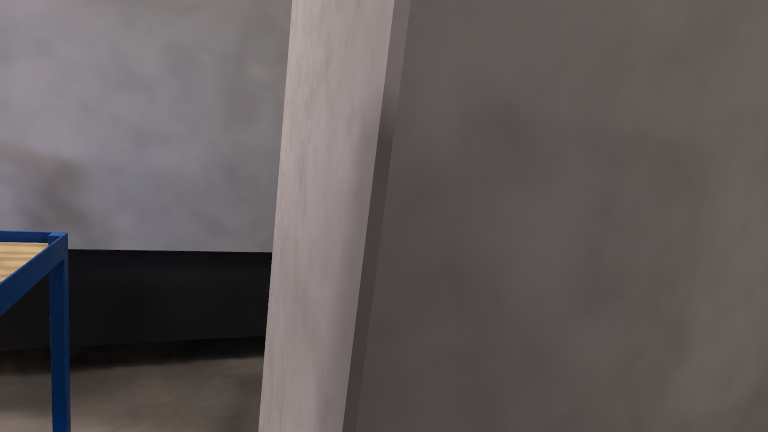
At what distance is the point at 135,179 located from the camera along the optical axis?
5.277ft

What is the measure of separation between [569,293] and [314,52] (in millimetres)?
572

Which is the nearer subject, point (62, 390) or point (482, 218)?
point (482, 218)

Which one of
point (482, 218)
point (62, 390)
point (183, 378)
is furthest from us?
point (183, 378)

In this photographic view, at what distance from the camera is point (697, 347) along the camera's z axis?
2.246 ft

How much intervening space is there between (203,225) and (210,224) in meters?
0.027

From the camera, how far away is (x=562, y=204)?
1.699 ft

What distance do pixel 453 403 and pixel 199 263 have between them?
1.531 m

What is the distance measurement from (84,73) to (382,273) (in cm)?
157.5

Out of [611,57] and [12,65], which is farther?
[12,65]

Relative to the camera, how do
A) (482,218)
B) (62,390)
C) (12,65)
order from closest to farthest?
(482,218) → (62,390) → (12,65)

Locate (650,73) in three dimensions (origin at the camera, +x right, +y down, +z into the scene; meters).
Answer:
(0.329, -0.176, 0.522)

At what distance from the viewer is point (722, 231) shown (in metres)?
0.641

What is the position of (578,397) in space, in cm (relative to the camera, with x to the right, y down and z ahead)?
(28.0, 26.2, 60.8)

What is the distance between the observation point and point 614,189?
543 mm

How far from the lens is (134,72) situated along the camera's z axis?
1.532 metres

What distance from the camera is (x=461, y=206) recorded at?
0.467 meters

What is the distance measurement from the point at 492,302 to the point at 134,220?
1.576 metres

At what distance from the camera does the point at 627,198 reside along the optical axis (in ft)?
1.821

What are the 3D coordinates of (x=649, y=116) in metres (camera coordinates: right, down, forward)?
(0.338, -0.127, 0.537)

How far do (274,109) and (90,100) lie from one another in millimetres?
639

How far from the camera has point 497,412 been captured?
0.557m

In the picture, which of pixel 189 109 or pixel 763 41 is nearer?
pixel 763 41
